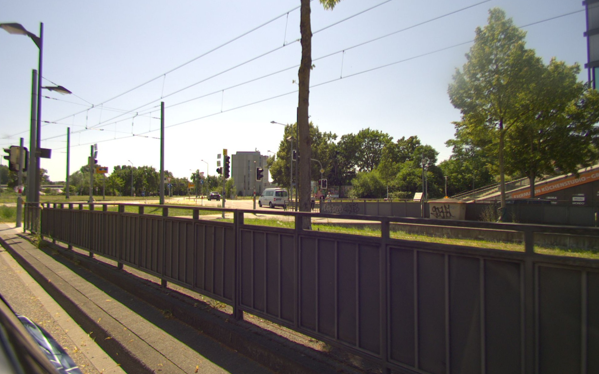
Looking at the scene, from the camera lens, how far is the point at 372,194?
66273 mm

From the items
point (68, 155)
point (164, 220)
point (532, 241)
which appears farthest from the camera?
point (68, 155)

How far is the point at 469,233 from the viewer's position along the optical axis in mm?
10058

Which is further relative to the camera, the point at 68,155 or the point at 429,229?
the point at 68,155

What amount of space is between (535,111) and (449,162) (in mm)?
57982

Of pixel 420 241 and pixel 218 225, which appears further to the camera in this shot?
pixel 218 225

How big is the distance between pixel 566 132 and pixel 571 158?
191 centimetres

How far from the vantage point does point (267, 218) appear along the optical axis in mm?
18237

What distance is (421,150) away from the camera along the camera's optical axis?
6671cm

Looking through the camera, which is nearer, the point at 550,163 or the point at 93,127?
the point at 550,163

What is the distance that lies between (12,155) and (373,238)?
1323cm

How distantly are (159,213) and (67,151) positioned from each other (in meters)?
24.7

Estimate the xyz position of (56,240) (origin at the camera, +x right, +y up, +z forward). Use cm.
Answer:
(-556, -119, 713)

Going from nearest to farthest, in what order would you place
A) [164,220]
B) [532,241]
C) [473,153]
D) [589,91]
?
[532,241] → [589,91] → [164,220] → [473,153]

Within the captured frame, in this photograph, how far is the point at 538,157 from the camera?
2077cm

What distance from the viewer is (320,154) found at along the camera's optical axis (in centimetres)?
4172

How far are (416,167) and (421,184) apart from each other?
16.3 feet

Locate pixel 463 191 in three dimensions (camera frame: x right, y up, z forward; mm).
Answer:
(32096, -769, 61871)

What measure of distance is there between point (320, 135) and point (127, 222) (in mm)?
31270

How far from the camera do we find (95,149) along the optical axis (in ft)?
45.3

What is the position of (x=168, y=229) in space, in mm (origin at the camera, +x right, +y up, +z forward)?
(-5034, -1593, 12028)

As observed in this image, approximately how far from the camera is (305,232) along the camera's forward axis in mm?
11724

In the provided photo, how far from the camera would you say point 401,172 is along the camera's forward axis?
2658cm
